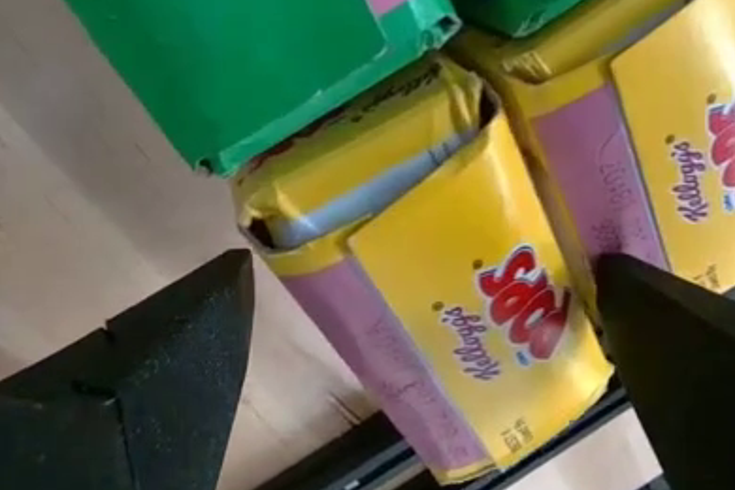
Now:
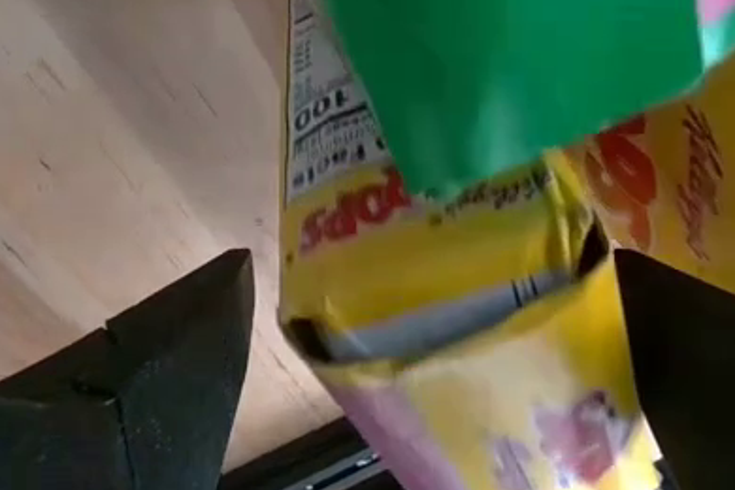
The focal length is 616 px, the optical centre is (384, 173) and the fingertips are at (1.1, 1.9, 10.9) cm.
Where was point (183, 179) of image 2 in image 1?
[131, 229]
